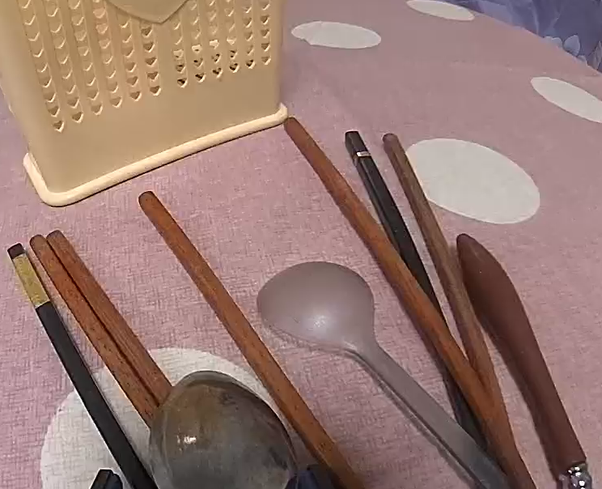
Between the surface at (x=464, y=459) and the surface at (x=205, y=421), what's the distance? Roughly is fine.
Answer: 3 inches
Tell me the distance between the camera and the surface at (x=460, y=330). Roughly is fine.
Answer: 6 inches
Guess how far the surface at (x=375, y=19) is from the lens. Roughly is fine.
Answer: 16 inches
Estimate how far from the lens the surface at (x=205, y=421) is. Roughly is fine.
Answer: 5 inches
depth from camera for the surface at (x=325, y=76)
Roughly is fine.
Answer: 12 inches
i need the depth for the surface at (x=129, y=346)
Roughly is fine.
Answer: 6 inches
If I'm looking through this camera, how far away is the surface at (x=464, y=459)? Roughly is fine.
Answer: 5 inches
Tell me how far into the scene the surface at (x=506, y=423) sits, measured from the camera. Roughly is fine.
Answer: 5 inches
